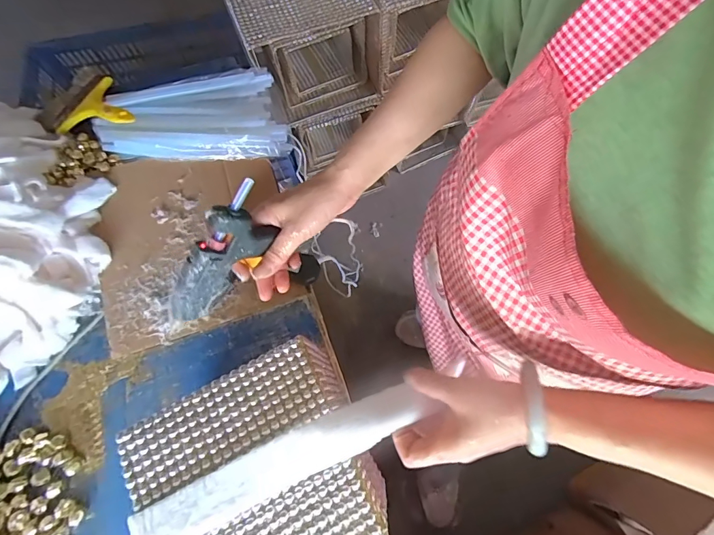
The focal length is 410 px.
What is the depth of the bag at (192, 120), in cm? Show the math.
Endpoints: (91, 128), (285, 120)
Physical span ≈ 36.5 cm
Apparent span = sqrt((285 - 91)^2 + (128 - 120)^2) = 194 px
Distance from the camera = focal length * physical span / apparent span = 410 * 36.5 / 194 = 77.1 cm
